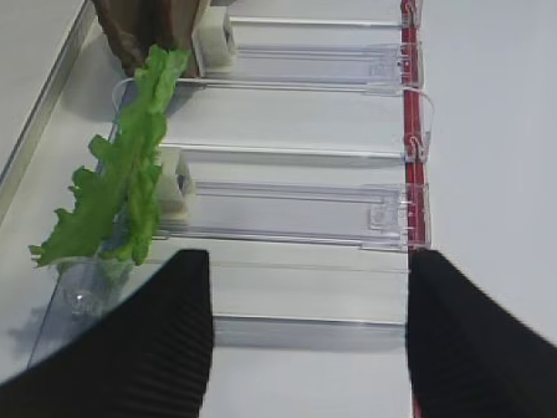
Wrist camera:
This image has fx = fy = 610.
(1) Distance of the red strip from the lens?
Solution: 35.2 cm.
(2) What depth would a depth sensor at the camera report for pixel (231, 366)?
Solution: 29.1 cm.
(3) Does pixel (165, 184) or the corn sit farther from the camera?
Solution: No corn in view.
